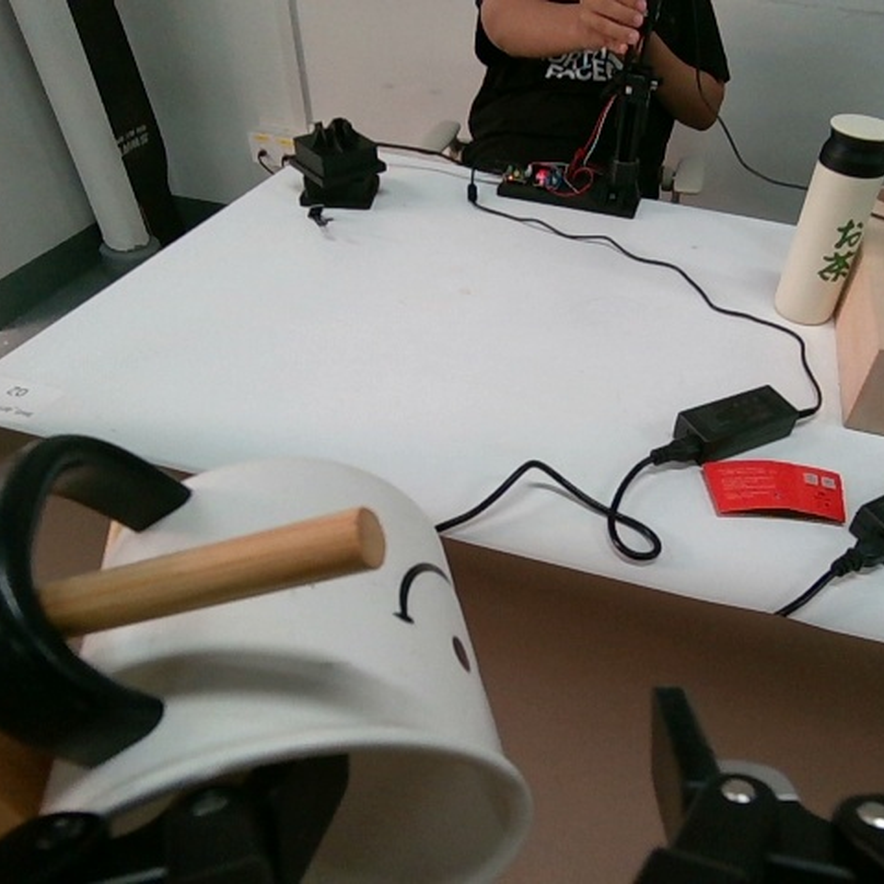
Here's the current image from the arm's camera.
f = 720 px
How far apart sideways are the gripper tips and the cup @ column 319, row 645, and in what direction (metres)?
left by 0.033
